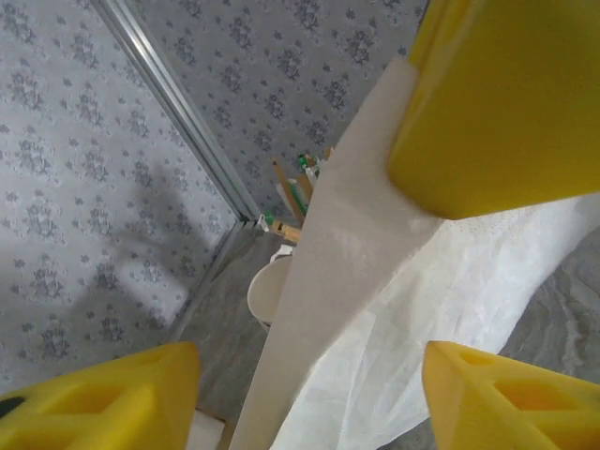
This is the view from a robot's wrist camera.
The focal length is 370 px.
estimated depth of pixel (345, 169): 7 cm
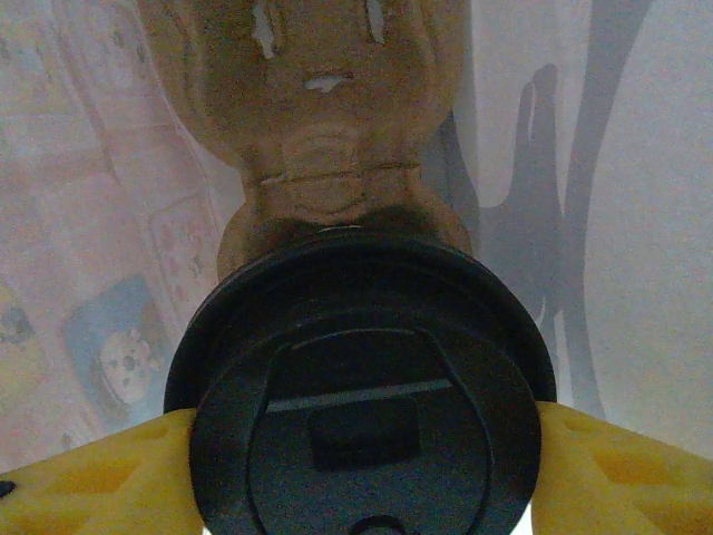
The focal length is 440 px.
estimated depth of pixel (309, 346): 7 cm
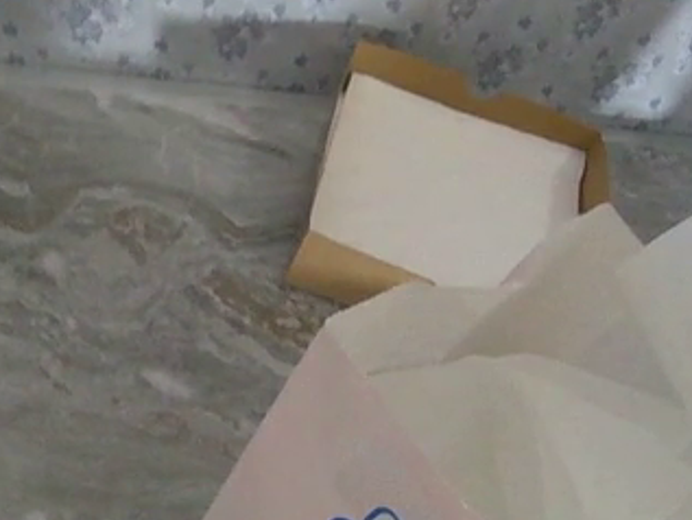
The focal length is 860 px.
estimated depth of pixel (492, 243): 64 cm
